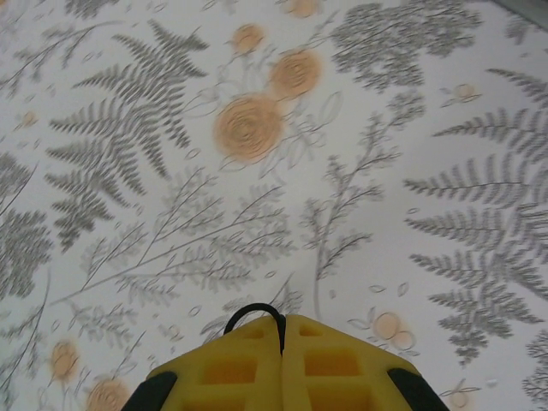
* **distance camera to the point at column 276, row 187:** 18.4cm
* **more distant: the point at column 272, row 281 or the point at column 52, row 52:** the point at column 52, row 52
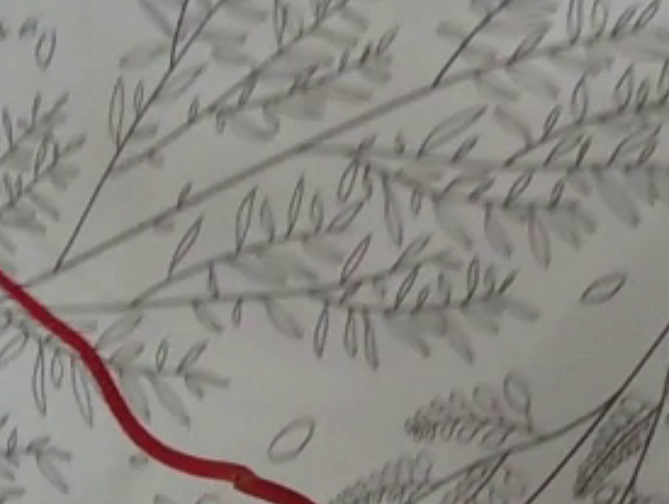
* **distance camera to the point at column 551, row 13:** 12.1cm
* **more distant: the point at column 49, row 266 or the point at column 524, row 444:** the point at column 49, row 266
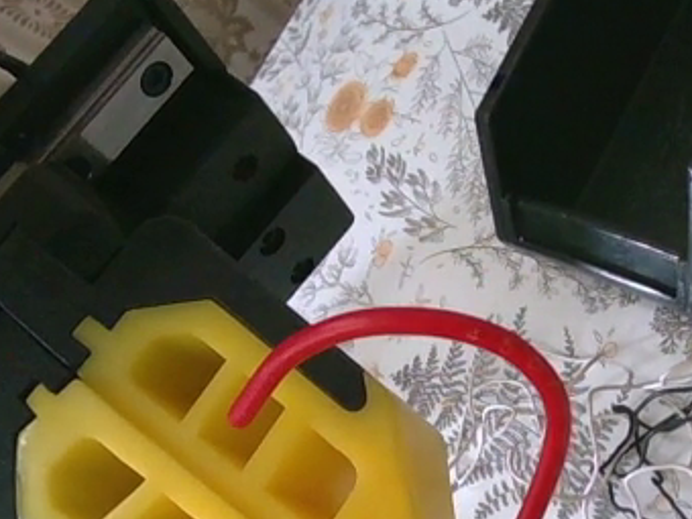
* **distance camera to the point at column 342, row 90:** 58.5cm
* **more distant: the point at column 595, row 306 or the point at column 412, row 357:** the point at column 412, row 357
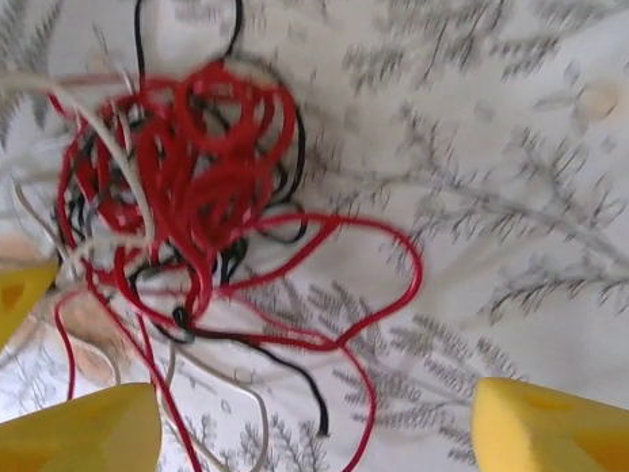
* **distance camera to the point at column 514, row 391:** 8.4cm
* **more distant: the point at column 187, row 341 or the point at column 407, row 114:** the point at column 187, row 341
